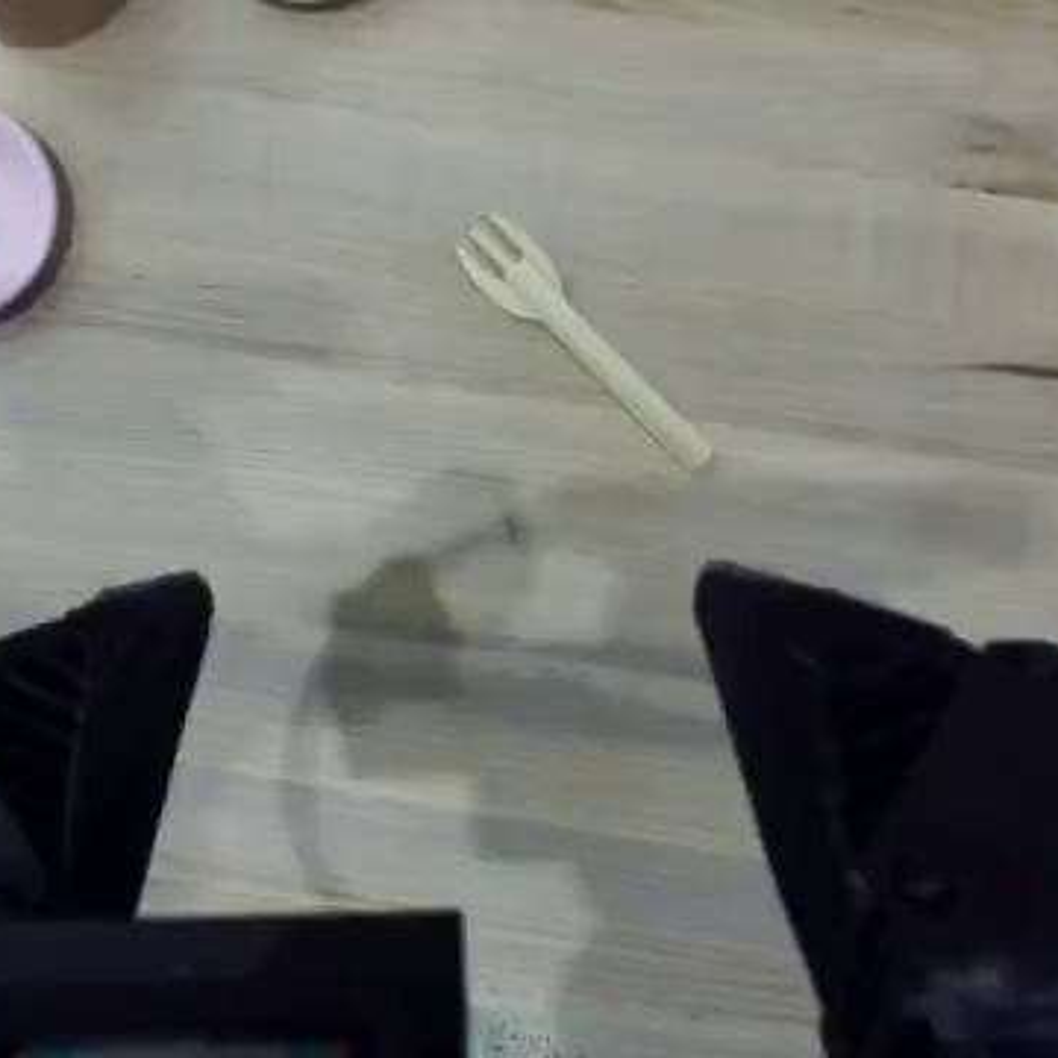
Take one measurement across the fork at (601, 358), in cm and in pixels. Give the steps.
Real span ~ 11.2 cm
Edges: (472, 229), (705, 462)
Span in the image = sqrt((705 - 472)**2 + (462 - 229)**2) = 330 px
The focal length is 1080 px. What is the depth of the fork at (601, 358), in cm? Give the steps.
Distance = focal length * real span / span in the image = 1080 * 11.2 / 330 = 36.7 cm
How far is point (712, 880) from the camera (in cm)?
36.6
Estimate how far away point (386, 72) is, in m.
0.374
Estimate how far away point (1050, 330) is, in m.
0.364
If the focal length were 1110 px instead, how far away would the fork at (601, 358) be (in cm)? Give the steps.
Distance = focal length * real span / span in the image = 1110 * 11.2 / 330 = 37.7 cm
